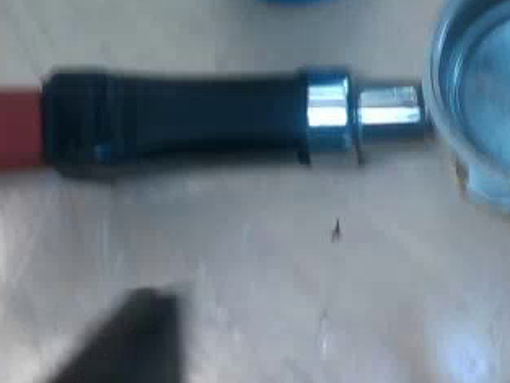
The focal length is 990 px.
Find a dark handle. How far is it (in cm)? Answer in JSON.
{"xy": [108, 123], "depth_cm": 25.7}
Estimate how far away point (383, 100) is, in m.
0.26
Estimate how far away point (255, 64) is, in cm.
28.2
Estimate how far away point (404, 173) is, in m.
0.27
